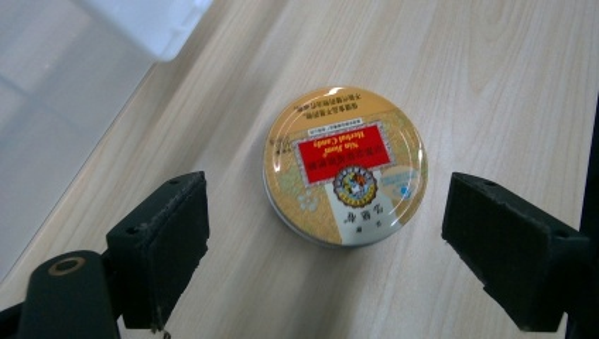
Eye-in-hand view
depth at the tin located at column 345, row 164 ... 12.7 centimeters
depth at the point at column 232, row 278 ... 13.4 centimeters
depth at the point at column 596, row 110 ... 17.9 centimeters
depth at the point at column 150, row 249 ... 6.3 centimeters
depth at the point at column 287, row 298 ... 13.4 centimeters
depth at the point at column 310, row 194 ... 12.3 centimeters
